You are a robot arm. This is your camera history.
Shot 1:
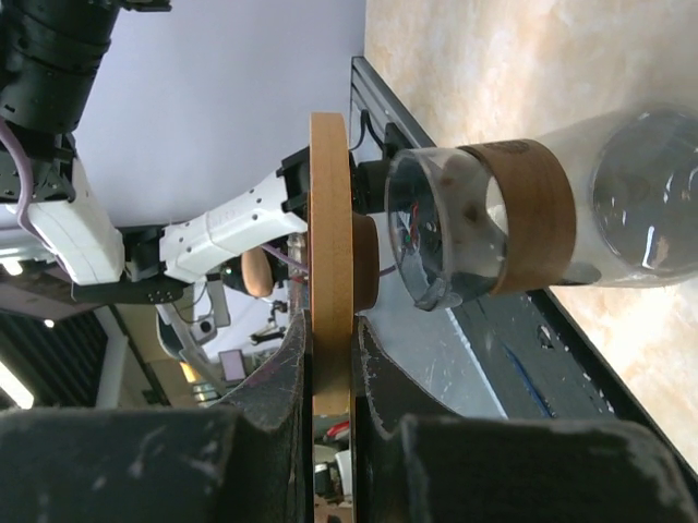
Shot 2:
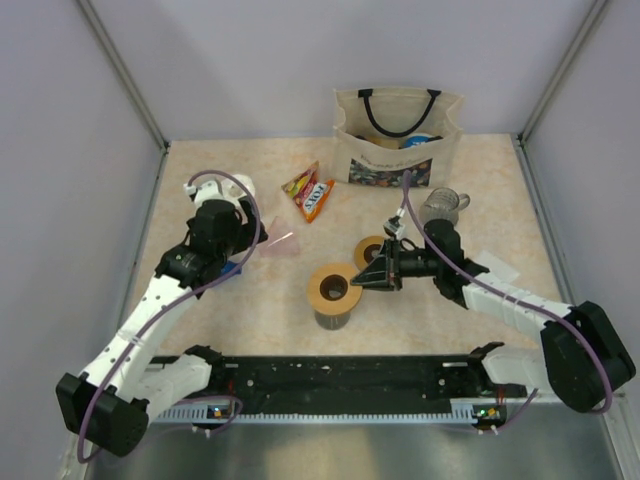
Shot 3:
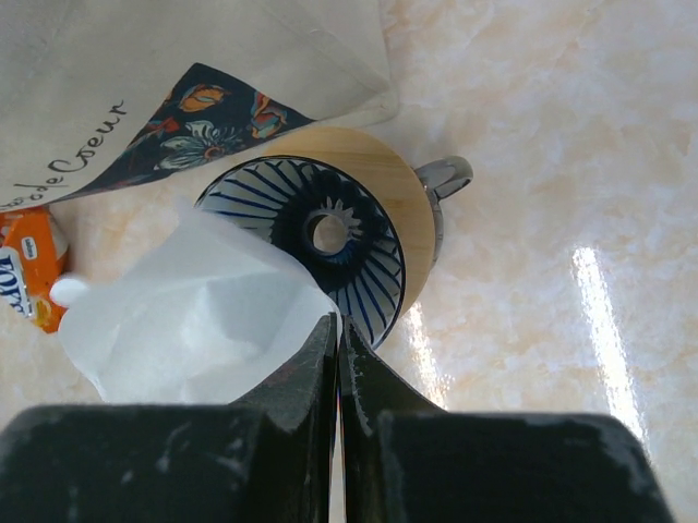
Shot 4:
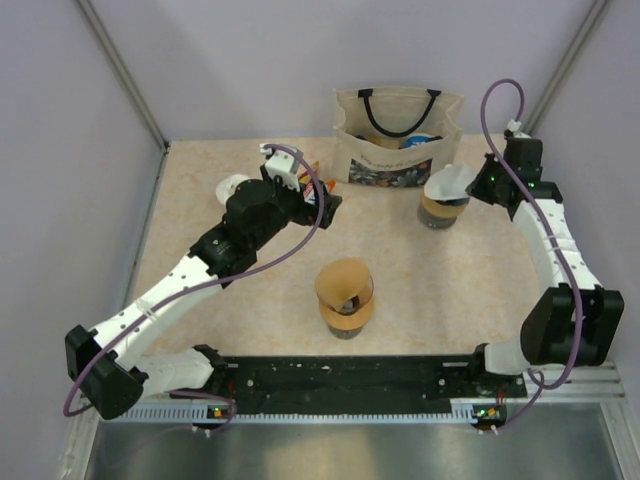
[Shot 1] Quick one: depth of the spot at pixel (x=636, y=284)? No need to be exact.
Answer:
Approximately 20 cm.
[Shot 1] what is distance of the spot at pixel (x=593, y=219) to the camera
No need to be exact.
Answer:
I'd say 17 cm.
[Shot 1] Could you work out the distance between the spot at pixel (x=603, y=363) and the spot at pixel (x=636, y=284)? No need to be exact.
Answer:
Roughly 9 cm in a straight line.
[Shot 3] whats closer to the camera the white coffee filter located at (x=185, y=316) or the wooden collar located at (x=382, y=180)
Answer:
The white coffee filter is closest.
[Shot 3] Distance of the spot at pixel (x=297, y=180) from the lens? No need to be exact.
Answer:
Depth: 18 cm.
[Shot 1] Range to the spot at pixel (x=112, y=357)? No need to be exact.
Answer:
424 cm.
